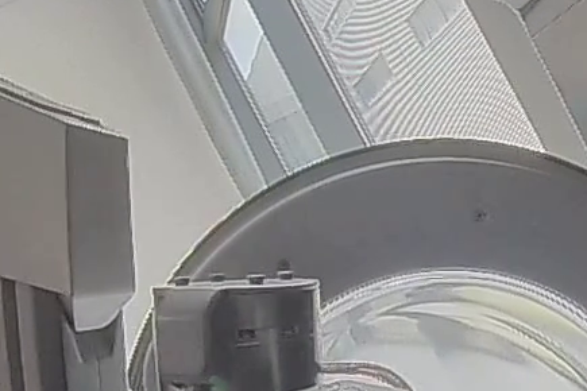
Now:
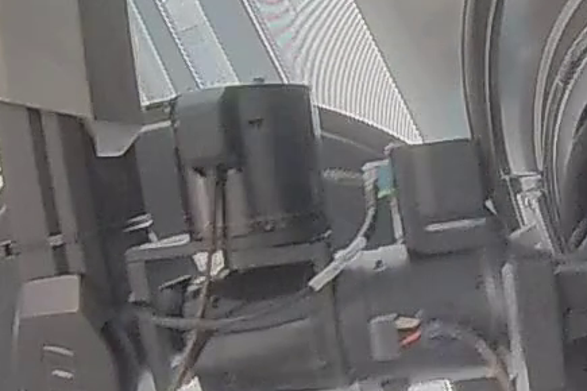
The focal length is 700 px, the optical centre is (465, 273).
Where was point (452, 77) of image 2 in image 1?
out of view
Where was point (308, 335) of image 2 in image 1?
moved
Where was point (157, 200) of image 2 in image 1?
moved
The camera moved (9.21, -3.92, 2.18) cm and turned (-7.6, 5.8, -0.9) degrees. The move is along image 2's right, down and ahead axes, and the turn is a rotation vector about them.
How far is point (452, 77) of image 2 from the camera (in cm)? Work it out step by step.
Match in image 1: out of view, so can't triangulate
Estimated depth ≈ 43.3 cm
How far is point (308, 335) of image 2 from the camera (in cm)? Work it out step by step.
Match in image 1: it moved, so can't triangulate
Estimated depth ≈ 25.1 cm
